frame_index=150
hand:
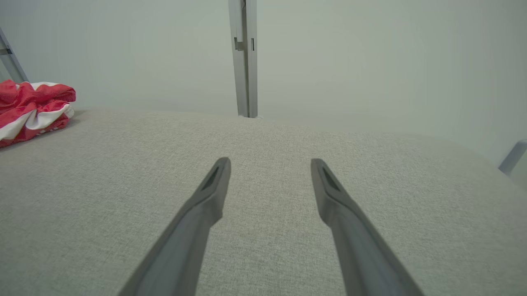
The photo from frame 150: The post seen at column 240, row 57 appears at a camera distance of 66.6 centimeters.
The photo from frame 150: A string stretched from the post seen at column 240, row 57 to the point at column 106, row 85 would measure 58.2 centimeters.
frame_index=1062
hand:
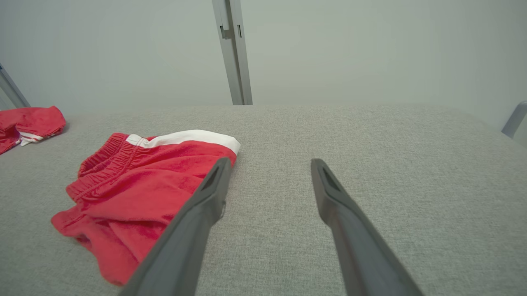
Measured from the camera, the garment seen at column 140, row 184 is 19.7 centimeters away.
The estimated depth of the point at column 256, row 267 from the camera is 16.8 centimeters.
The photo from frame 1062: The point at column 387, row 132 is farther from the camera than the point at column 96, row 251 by 14.5 centimeters.
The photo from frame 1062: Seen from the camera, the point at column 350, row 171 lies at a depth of 24.3 centimeters.
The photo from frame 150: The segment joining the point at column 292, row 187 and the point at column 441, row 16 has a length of 64.8 centimeters.
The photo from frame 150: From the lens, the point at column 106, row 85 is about 80.4 centimeters away.
